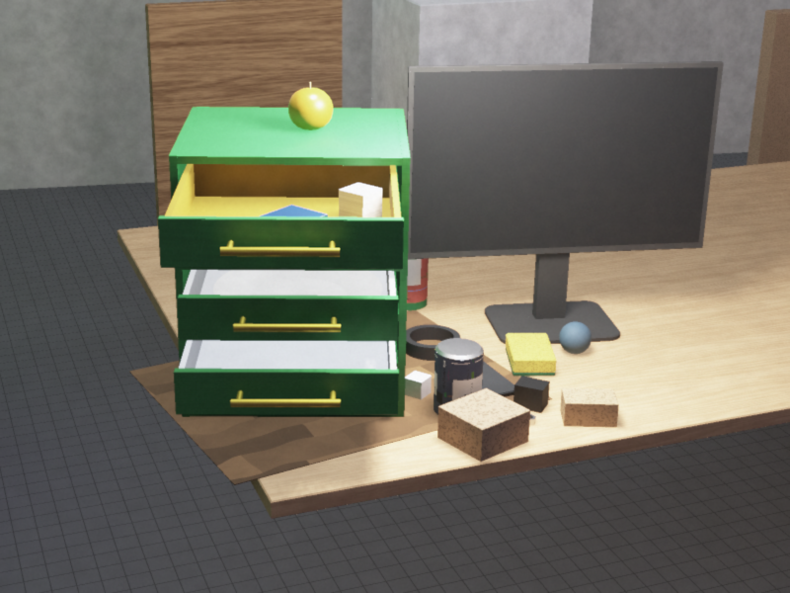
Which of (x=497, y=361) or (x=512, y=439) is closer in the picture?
(x=512, y=439)

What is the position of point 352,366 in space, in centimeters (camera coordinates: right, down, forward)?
(-6.4, 10.4, 193.0)

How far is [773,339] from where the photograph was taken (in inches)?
90.11

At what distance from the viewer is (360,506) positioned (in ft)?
10.10

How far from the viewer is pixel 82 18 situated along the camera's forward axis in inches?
203.31

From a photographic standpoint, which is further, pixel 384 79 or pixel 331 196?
pixel 384 79

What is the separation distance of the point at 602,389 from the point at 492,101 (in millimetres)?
521

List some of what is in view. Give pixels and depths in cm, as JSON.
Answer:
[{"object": "block", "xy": [360, 201], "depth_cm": 178.0}]

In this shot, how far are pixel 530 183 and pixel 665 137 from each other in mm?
246

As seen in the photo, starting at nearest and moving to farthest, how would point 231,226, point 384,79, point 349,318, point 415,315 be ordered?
point 231,226 < point 349,318 < point 415,315 < point 384,79

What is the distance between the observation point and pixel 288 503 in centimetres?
176.2

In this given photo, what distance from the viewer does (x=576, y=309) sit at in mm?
2375

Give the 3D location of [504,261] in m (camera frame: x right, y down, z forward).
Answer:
(0.223, -0.072, 2.635)

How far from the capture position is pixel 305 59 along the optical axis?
13.213 ft

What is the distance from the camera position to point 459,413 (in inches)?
74.24

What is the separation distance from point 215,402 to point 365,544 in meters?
1.24

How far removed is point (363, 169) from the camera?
1891 millimetres

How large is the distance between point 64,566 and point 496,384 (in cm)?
124.4
